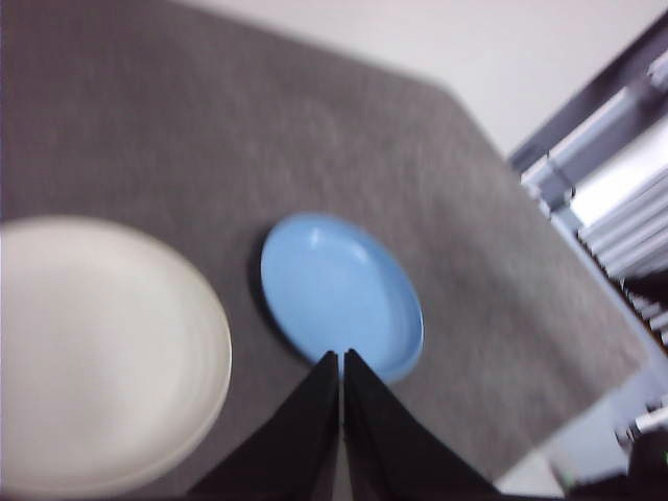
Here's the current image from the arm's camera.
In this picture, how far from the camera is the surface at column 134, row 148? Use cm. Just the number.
47.4
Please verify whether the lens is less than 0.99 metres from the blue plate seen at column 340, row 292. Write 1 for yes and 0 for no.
1
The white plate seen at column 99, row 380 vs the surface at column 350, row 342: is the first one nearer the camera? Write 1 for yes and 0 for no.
1
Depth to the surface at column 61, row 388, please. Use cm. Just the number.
31.4
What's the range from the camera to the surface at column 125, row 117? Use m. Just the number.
0.494
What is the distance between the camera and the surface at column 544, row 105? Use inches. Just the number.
53.0
